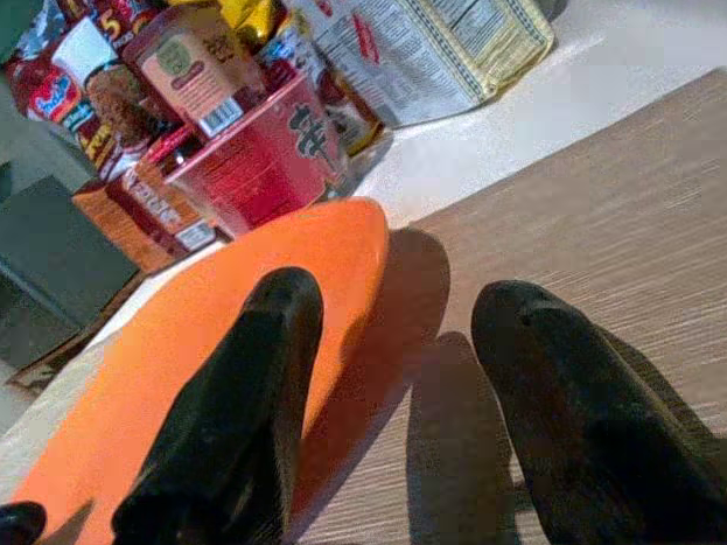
Tell me how far into the scene the placemat @ (645, 223) sits, measured from the camera.
0.127 metres

Tell me how far into the scene the surface at (617, 92) sits, measured from the camera.
0.199 metres

Tell me how far into the scene the surface at (592, 11) sits, measured from the camera.
0.301 metres

Tell me how far into the scene the surface at (287, 354) sits, measured from the camera.
0.074 metres

Tell me how far into the scene the surface at (183, 240) sits, measured from the camera.
0.510 metres

